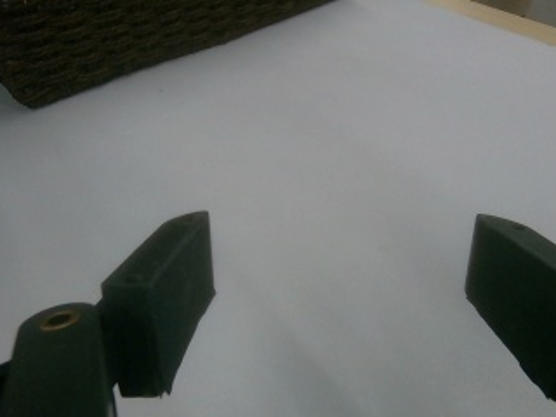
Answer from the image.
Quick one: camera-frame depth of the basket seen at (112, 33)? About 33 cm from the camera.
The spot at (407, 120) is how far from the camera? Maybe 29 cm.
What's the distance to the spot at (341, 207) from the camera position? Roughly 24 cm from the viewpoint.
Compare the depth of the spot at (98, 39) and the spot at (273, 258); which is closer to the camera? The spot at (273, 258) is closest.
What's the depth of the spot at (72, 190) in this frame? Its depth is about 26 cm.
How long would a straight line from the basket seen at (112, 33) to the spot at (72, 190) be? Somewhere around 15 cm.
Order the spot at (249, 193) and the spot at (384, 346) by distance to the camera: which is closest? The spot at (384, 346) is nearer.
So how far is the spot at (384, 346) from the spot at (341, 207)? Around 9 cm, point to point.
